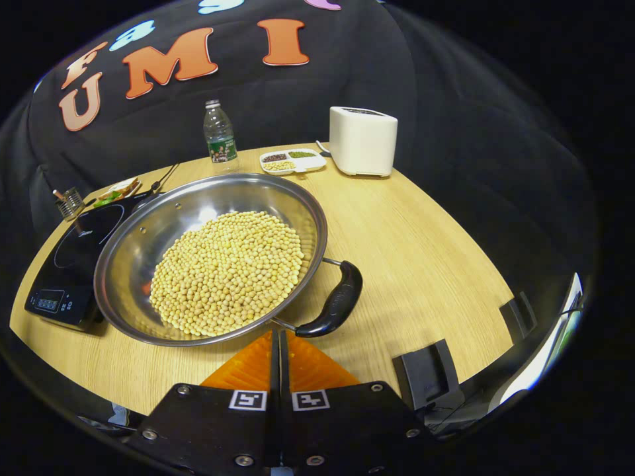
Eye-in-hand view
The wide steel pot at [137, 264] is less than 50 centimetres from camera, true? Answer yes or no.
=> yes
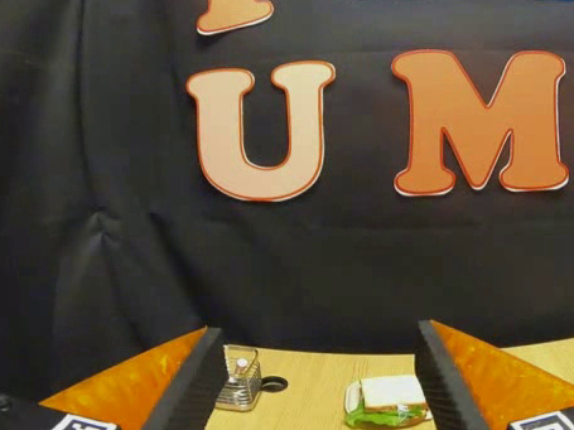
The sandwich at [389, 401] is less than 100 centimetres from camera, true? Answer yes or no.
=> yes
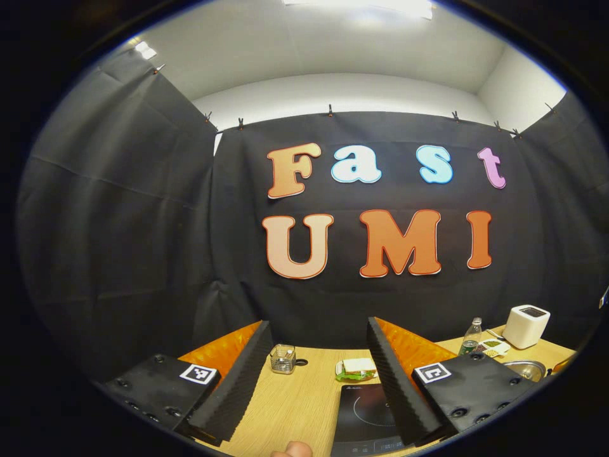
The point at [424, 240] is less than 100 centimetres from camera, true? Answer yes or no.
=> yes
